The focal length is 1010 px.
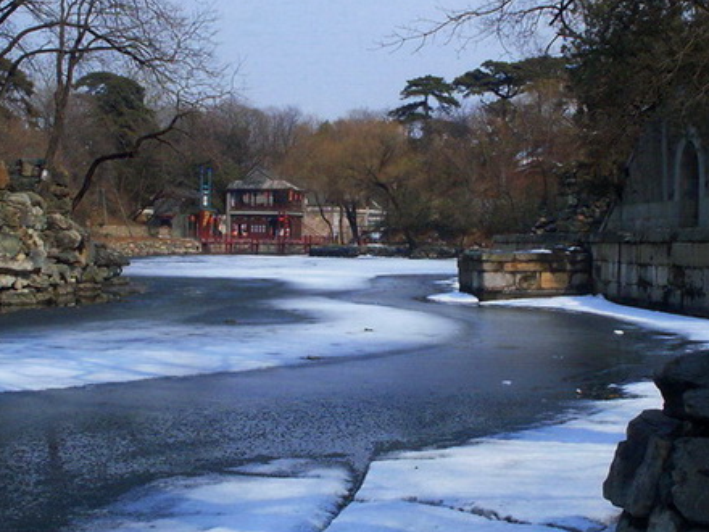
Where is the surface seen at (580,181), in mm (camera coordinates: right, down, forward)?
(6581, -2460, 28980)

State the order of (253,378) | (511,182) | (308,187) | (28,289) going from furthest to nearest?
(308,187)
(511,182)
(28,289)
(253,378)

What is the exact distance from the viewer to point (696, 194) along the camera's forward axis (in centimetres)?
1843

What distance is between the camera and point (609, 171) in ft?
71.3

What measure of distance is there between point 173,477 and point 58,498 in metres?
0.67

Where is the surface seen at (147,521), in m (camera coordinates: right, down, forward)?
(-1.00, 1.23, 4.98)

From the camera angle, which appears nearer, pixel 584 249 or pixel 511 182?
pixel 584 249

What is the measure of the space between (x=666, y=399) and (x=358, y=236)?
60.8 m

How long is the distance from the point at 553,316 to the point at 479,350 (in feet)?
15.6

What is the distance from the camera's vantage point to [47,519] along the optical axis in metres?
5.05

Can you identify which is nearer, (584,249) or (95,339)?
(95,339)

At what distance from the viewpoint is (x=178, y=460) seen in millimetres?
6332

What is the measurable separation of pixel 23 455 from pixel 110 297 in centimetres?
1445

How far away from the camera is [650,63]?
15069mm

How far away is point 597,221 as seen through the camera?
81.1 feet

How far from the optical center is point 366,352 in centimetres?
1194

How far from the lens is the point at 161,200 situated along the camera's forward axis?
70362mm

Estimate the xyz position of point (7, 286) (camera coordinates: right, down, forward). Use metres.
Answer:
(-6.07, 0.34, 18.01)

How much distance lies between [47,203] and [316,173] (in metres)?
49.4

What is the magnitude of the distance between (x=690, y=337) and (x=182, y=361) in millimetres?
6292

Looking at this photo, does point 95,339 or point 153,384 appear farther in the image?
point 95,339

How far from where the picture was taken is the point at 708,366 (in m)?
3.74

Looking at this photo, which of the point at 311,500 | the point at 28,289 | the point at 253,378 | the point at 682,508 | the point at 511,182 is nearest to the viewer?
the point at 682,508
